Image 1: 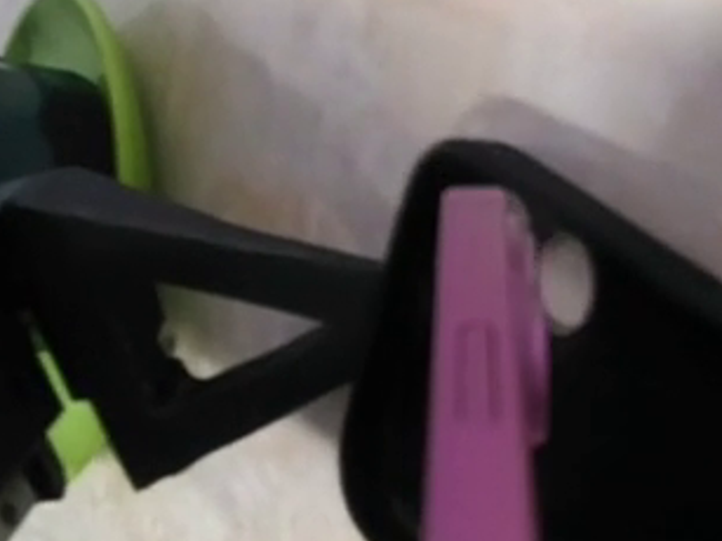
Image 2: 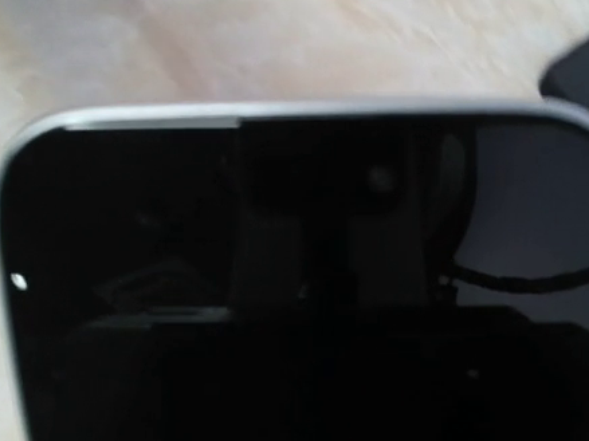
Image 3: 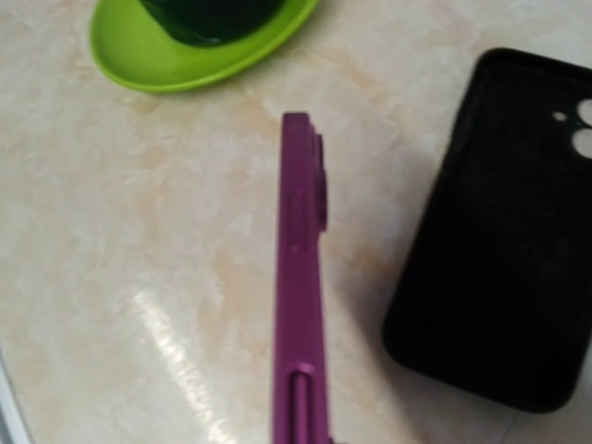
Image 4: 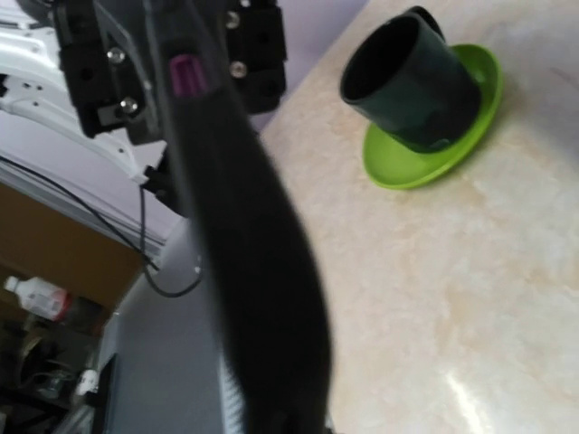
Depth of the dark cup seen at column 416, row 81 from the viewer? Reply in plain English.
That's 314 mm.
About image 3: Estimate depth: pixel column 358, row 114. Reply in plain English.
The camera is 221 mm from pixel column 358, row 114.
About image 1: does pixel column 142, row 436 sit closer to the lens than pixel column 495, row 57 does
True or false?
false
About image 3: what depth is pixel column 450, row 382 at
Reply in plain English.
The depth is 169 mm.
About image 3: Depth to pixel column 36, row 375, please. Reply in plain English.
212 mm, roughly.
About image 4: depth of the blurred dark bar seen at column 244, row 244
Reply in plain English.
I'd estimate 46 mm.
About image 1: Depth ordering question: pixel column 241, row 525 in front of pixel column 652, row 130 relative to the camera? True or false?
false
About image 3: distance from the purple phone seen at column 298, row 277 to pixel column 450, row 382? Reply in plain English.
Around 122 mm.
